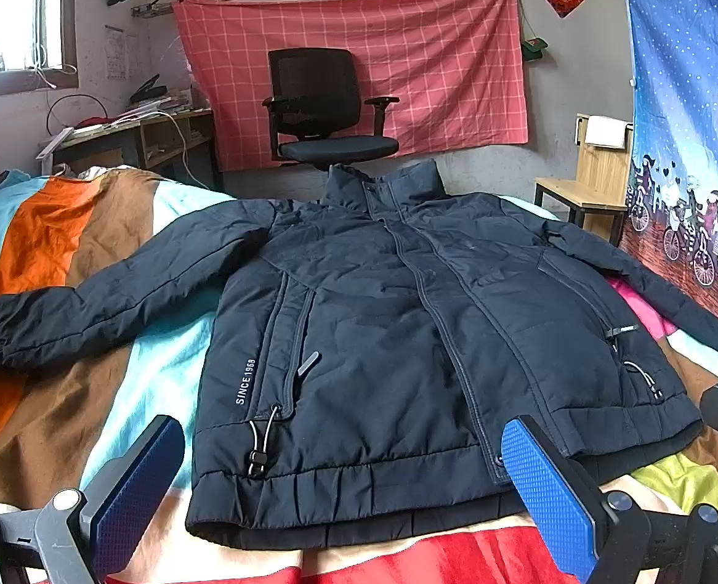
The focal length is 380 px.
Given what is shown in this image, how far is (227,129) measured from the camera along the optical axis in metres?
1.736

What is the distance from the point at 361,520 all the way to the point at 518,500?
0.104 metres

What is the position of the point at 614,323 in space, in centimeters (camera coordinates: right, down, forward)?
(26.8, 2.9, 32.9)

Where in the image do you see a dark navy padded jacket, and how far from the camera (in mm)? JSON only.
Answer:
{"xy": [387, 339], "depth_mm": 276}

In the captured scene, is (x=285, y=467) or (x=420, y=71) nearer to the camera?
(x=285, y=467)

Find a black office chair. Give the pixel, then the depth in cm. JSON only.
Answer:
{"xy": [326, 111], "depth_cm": 170.5}

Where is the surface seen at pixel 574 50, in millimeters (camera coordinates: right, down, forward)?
(1398, -1560, 1768)

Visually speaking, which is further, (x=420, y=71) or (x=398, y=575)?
(x=420, y=71)

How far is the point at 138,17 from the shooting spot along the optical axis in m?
1.303

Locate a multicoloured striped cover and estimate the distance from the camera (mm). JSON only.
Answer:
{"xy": [48, 277], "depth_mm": 415}

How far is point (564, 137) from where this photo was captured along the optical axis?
6.682 ft

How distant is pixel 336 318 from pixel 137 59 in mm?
1924

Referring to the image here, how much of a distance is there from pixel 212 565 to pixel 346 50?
2062mm

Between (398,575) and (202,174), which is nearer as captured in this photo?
(398,575)

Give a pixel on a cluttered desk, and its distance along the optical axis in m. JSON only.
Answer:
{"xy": [141, 129], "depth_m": 0.850}

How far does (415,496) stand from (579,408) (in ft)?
0.404

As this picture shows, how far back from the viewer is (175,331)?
0.363 meters

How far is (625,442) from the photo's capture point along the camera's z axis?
20.8 cm

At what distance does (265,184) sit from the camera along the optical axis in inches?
79.02

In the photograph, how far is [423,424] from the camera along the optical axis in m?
0.219

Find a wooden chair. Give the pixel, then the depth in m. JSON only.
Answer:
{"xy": [590, 191], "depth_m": 1.226}

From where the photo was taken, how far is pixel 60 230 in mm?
503
